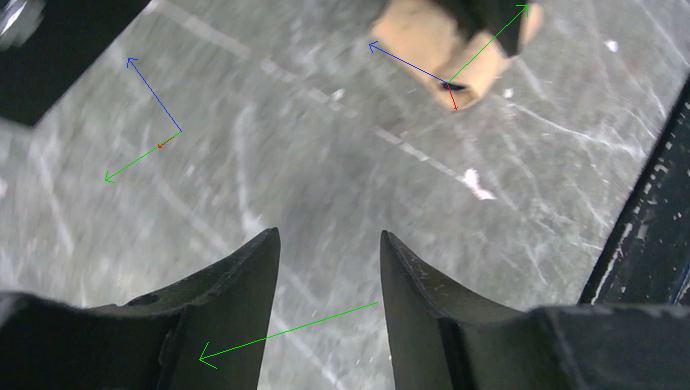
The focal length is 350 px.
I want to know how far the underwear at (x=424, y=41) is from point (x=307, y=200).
A straight line from the underwear at (x=424, y=41) to point (x=307, y=200) would be 15.4 cm long.
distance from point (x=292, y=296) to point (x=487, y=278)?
The actual distance between point (x=292, y=296) and point (x=487, y=278) is close to 15.6 cm.
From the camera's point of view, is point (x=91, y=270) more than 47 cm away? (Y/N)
N
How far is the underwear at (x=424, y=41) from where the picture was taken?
Relative to the camera, the underwear at (x=424, y=41) sits at a depth of 27.4 cm.
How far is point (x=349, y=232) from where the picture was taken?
Relative to the camera, point (x=349, y=232) sits at a depth of 27.4 cm.
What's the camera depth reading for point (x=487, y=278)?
Measured from the camera, point (x=487, y=278) is 28.1 cm away.
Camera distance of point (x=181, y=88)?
The photo places point (x=181, y=88) at a depth of 27.0 cm.
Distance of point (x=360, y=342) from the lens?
Measured from the camera, point (x=360, y=342) is 26.9 cm away.
